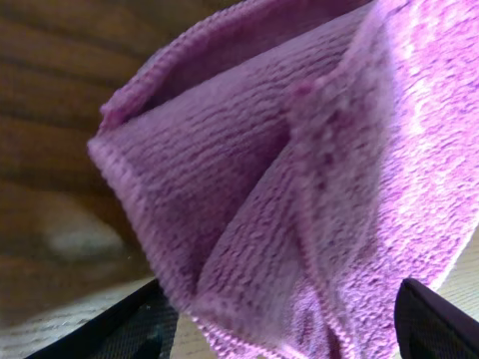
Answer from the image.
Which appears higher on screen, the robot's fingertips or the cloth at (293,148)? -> the cloth at (293,148)
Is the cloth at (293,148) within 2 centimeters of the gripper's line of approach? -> no
